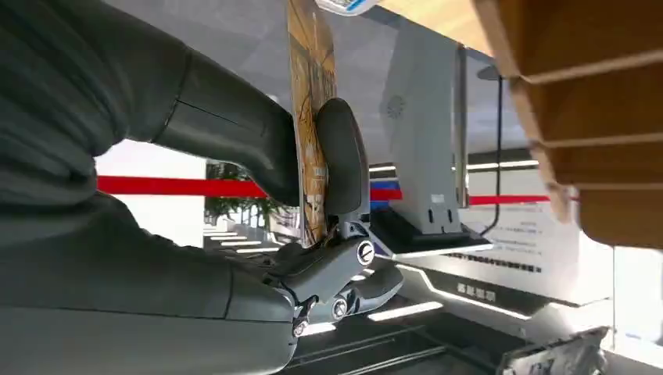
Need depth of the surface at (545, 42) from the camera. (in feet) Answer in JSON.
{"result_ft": 0.3}
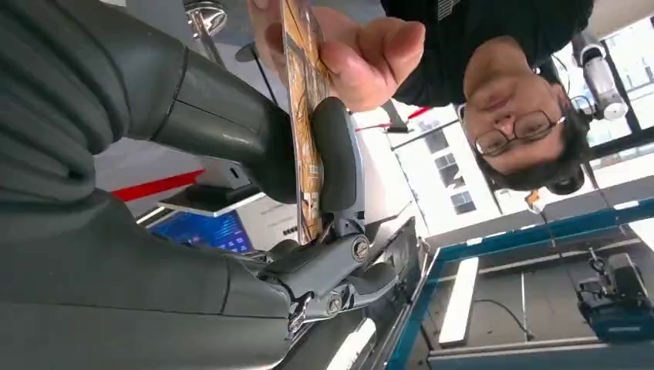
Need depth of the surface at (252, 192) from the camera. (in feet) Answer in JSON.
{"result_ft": 4.2}
